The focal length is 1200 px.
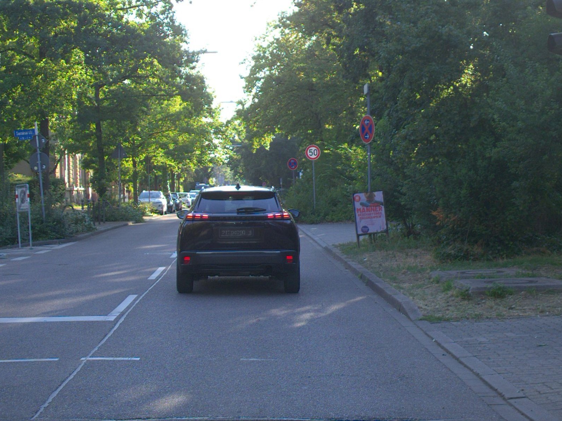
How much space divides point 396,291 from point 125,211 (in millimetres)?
39365

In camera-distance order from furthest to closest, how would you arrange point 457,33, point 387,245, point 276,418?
point 387,245
point 457,33
point 276,418

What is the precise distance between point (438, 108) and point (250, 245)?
9.77 m

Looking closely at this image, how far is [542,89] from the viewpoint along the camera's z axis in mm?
17697

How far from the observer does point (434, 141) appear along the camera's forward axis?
833 inches

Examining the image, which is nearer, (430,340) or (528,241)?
(430,340)

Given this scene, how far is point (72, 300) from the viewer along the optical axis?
1672 centimetres

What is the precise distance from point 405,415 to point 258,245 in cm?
814

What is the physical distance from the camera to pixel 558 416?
8.15 m

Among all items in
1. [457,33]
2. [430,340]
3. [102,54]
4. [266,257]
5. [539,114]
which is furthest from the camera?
[102,54]

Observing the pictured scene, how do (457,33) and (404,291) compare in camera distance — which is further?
(457,33)

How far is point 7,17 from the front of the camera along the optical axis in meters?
35.8

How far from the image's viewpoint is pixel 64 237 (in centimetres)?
3564

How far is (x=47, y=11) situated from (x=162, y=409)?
29.0 meters

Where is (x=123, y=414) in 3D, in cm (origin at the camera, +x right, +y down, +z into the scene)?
(-108, 140, 825)

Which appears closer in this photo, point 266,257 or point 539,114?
point 266,257

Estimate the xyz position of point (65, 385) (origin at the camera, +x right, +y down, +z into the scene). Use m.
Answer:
(-1.68, 1.36, 9.37)

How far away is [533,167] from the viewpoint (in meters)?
18.0

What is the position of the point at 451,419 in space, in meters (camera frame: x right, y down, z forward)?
(1.16, 1.41, 8.19)

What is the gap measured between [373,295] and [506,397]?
8209 mm

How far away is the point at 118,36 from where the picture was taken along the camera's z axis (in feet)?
123

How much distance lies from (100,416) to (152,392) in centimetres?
96

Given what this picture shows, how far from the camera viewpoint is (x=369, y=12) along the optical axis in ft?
93.0
